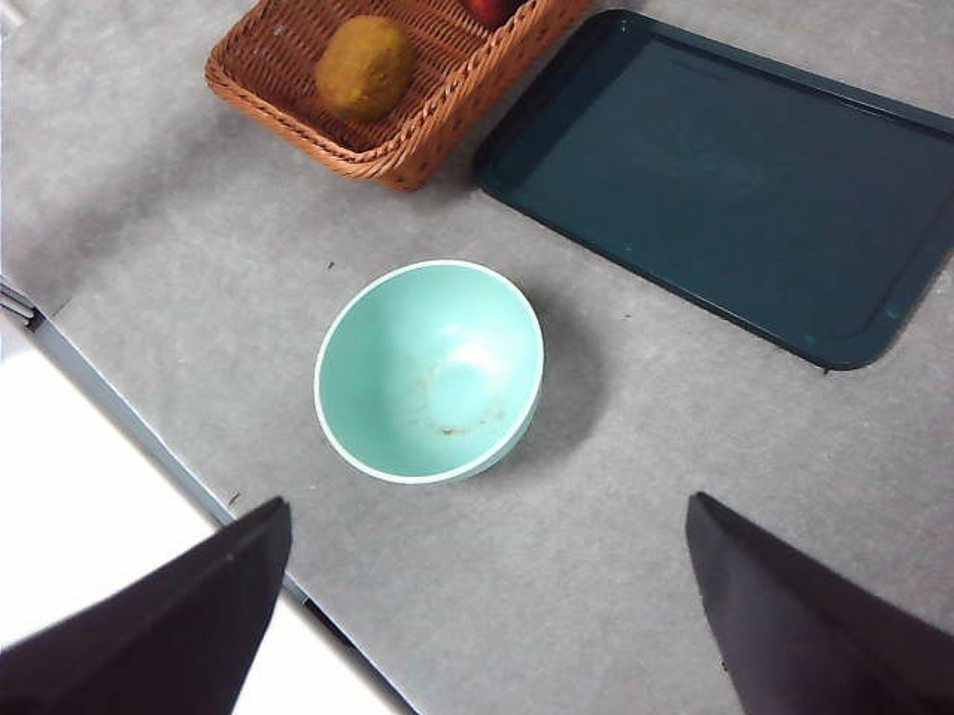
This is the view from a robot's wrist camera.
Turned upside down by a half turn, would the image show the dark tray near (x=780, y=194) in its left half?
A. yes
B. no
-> A. yes
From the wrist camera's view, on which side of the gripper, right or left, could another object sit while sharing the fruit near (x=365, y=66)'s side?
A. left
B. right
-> A. left
